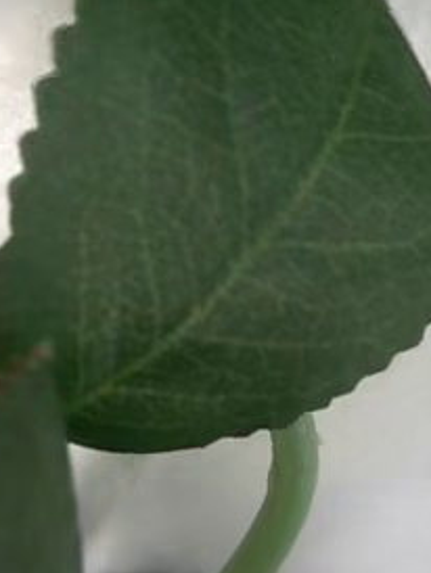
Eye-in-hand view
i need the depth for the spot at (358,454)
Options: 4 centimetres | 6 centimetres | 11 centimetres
11 centimetres
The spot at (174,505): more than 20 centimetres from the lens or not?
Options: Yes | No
No
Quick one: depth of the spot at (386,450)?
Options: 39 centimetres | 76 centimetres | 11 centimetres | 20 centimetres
11 centimetres
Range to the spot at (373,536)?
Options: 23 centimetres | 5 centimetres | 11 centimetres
11 centimetres
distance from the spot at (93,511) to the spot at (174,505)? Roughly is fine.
1 centimetre
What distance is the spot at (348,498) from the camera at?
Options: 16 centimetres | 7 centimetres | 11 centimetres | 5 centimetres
11 centimetres
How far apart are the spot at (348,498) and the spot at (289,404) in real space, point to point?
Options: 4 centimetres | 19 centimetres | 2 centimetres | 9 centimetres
4 centimetres
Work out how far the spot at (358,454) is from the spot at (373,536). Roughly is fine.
1 centimetre
